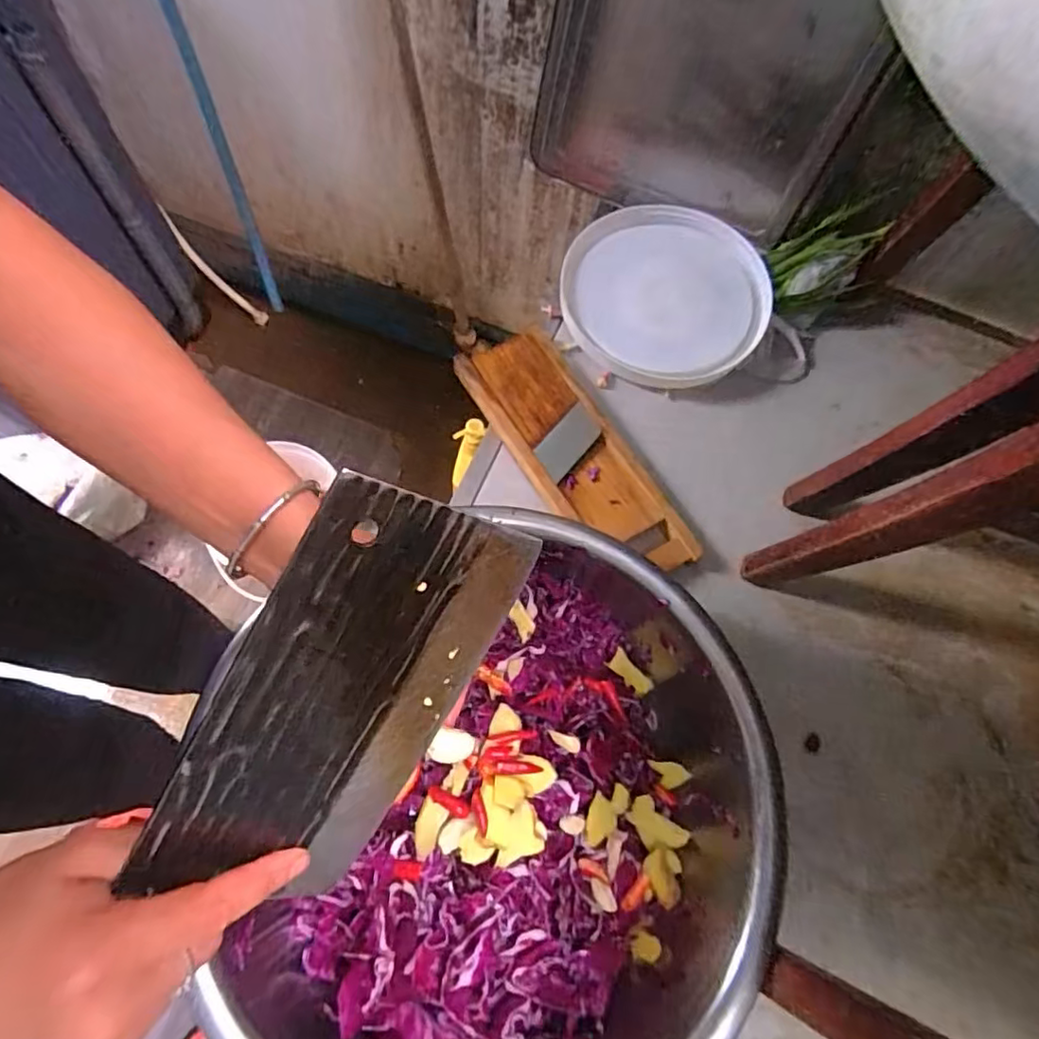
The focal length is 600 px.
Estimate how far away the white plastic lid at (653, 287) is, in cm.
67.1
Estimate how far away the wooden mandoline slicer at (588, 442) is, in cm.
59.6
